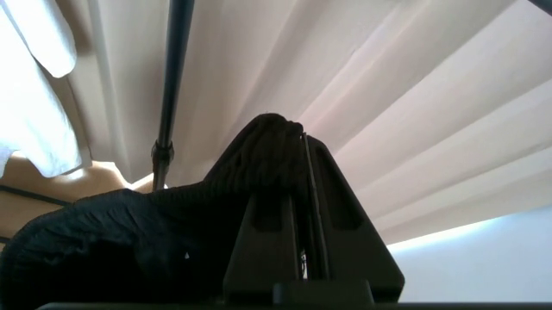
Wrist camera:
Question: Find the distance between the spot at (193, 47) and the camera.
1: 56.4 centimetres 2: 118.6 centimetres
Answer: 1

Question: Checking: how far is the spot at (446, 227) from my camera right now?
1: 50.9 centimetres 2: 157.4 centimetres 3: 74.1 centimetres 4: 108.0 centimetres
Answer: 4

Question: When you look at this picture and think about how far things are from the camera, which would you say is nearer, the spot at (122, 20) or the spot at (354, 134)?
1: the spot at (122, 20) 2: the spot at (354, 134)
Answer: 1

Question: Not the pixel distance, the real one: how far is the spot at (354, 134) from the spot at (446, 227)?
1: 65.8 centimetres 2: 144.1 centimetres
Answer: 1

Question: whats closer to the camera the spot at (428, 58) or the spot at (62, 127)
1: the spot at (62, 127) 2: the spot at (428, 58)
Answer: 2

Question: Give me the depth of the spot at (506, 197).
1: 44.2 centimetres 2: 86.7 centimetres
Answer: 2

